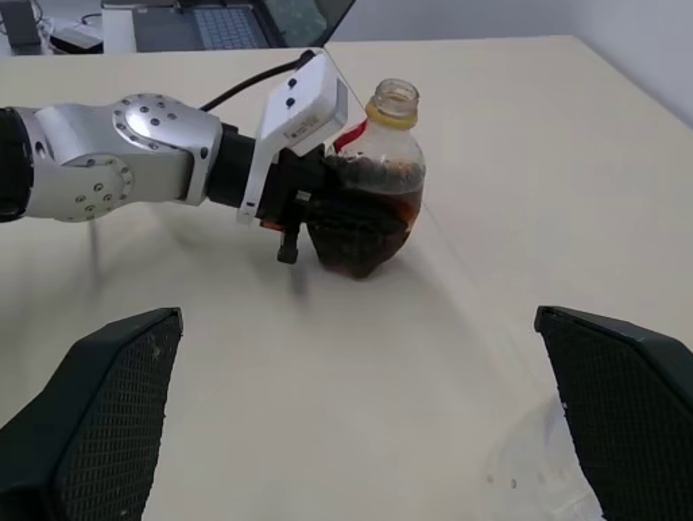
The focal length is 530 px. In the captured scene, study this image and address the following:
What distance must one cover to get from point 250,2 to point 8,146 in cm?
88.5

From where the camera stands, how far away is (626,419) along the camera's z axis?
0.258ft

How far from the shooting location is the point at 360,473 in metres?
0.30

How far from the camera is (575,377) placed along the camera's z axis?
0.09m

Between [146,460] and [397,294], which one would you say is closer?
[146,460]

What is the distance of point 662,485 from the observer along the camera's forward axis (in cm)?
7.1

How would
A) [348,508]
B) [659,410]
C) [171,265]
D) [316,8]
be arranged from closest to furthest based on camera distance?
[659,410], [348,508], [171,265], [316,8]

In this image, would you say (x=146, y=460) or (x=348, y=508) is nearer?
(x=146, y=460)

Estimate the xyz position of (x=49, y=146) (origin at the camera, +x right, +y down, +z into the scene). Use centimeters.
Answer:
(-16.7, -6.4, 28.7)

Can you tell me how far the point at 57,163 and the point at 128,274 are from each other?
11.2 centimetres

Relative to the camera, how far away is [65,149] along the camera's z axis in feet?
0.94

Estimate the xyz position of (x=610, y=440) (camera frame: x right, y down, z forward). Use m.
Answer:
(0.040, 0.027, 0.082)

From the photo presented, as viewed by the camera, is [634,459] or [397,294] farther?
[397,294]

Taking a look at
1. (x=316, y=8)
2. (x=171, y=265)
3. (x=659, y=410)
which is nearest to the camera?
(x=659, y=410)

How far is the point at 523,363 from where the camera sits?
0.38m

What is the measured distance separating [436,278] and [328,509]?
0.645 ft

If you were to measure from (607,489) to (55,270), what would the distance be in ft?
1.27

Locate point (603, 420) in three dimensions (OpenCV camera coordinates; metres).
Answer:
(0.040, 0.025, 0.084)

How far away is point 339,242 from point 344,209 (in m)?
0.03

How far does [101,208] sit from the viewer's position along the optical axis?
0.32 metres

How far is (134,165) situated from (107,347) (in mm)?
271

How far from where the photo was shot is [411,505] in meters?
0.29

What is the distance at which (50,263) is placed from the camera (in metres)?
0.38
